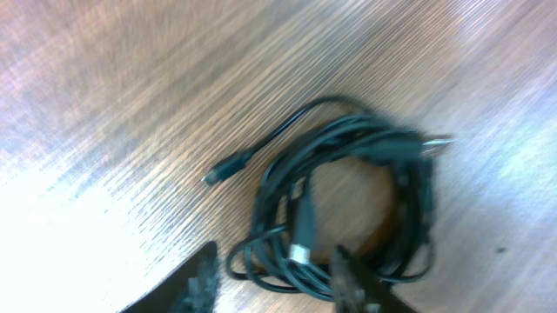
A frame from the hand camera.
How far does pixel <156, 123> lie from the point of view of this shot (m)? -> ~0.144 m
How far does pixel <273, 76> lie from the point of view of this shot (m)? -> ~0.159 m
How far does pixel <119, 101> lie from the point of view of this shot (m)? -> ~0.140 m
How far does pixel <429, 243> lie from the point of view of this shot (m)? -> ~0.180 m
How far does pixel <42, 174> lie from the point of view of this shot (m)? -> ~0.132 m
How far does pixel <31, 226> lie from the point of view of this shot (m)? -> ~0.130 m
